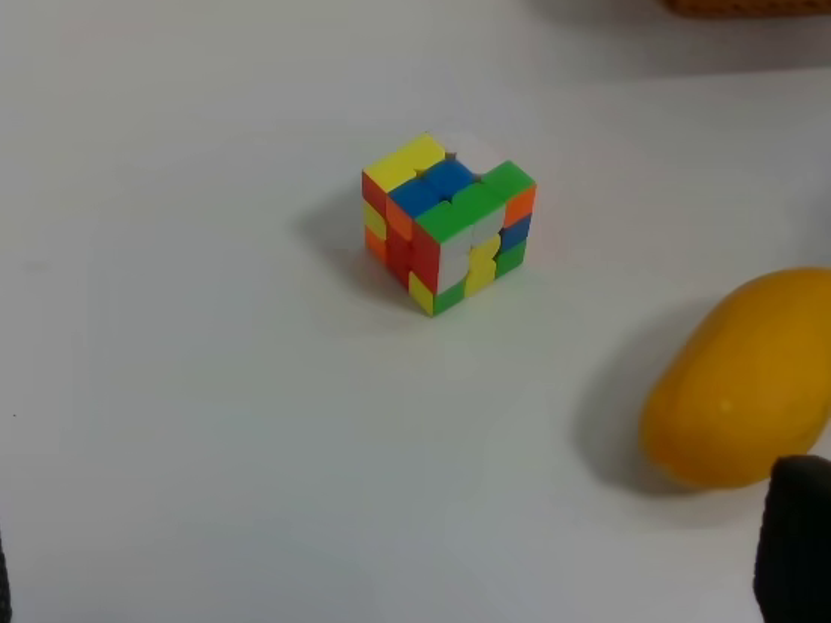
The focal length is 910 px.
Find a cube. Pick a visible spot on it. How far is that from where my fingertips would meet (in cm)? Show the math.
Where the fingertips would meet: at (380, 560), depth ≈ 12.0 cm
Cube: at (447, 208), depth ≈ 31.4 cm
Ahead = object depth - fingertip depth = 31.4 - 12.0 = 19.4 cm
Right of the fingertips ≈ 3.1 cm
Down from the fingertips ≈ -7.2 cm
Distance = √(ahead² + right² + down²) = √(19.4² + 3.1² + (-7.2)²) = 20.9 cm
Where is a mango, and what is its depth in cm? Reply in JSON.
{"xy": [742, 400], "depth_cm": 26.6}
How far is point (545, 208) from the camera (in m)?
0.38
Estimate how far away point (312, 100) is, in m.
0.43
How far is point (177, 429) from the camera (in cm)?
32.7
